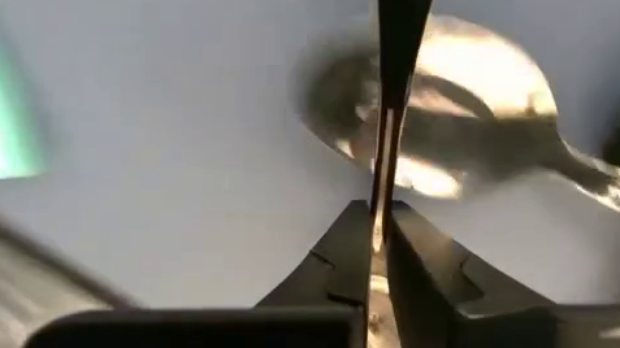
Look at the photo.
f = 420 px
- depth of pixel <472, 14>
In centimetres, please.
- About 8.4 centimetres.
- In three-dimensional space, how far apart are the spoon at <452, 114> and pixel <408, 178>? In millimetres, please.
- About 20 millimetres.
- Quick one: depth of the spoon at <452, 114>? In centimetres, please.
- About 9.0 centimetres.
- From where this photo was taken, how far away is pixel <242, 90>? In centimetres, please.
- About 11.1 centimetres.
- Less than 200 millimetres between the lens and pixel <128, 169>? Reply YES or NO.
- YES.
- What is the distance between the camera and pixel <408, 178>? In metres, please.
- About 0.102 metres.
